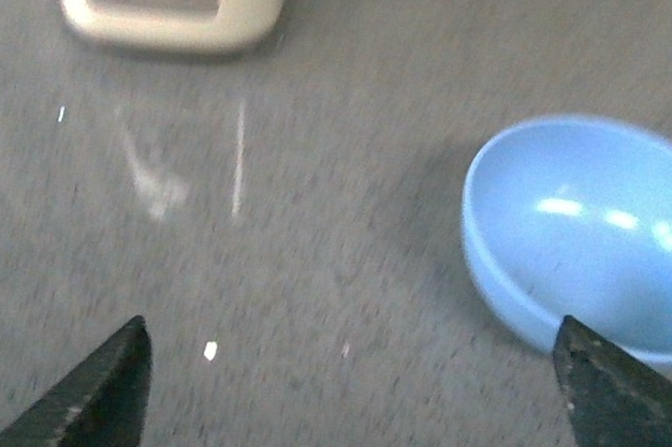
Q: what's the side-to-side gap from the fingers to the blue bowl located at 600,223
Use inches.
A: right: 6.5
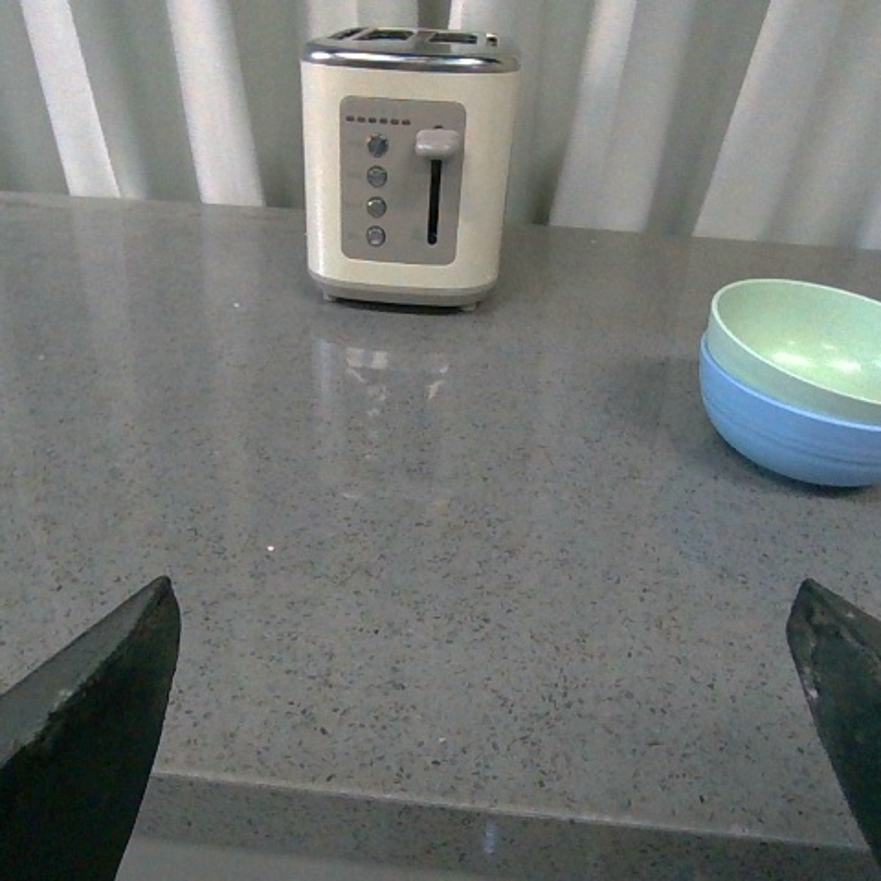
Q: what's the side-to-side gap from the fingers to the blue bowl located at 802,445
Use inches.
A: right: 7.4
